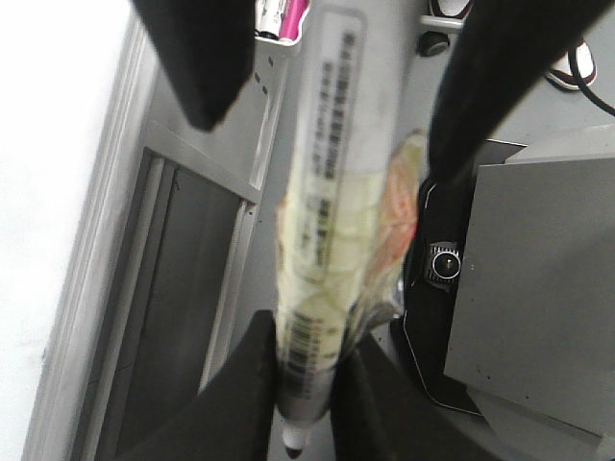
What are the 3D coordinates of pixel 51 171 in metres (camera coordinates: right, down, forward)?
(-0.116, -0.018, 0.215)

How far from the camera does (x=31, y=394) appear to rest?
0.717ft

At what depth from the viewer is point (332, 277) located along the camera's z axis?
7.9cm

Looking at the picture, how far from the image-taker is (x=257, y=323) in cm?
10.4

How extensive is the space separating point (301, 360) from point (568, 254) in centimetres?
55.9

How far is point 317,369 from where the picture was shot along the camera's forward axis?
9.3cm

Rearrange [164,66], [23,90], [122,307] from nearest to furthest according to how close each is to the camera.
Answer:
[164,66], [23,90], [122,307]

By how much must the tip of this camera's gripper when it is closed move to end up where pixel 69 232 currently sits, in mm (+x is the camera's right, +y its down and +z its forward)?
(-112, -23, 108)

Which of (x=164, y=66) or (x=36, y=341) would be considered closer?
(x=164, y=66)

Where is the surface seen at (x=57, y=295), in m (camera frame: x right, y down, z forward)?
(-0.117, 0.039, 0.223)

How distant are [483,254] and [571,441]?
28.9 centimetres

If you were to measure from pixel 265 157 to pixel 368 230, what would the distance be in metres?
0.593

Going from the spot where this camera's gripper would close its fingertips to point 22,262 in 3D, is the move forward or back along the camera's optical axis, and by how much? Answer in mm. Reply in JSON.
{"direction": "forward", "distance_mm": 94}

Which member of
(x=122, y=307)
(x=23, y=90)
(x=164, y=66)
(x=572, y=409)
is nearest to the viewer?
(x=164, y=66)

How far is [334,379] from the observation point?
0.329ft

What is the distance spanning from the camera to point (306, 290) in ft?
0.268

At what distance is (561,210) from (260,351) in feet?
1.929

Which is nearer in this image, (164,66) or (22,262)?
(164,66)

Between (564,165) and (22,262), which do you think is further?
(564,165)

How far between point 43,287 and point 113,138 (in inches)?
2.99

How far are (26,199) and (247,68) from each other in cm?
16.8

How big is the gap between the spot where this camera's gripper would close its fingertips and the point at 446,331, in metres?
0.824

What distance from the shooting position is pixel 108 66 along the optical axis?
23.0 centimetres

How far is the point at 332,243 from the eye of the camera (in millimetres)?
75

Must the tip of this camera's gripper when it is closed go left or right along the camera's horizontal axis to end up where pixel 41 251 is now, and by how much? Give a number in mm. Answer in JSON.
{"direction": "left", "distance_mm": 120}

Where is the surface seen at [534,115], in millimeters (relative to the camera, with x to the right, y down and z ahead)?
(486, -205, 1025)

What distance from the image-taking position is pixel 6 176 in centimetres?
20.2
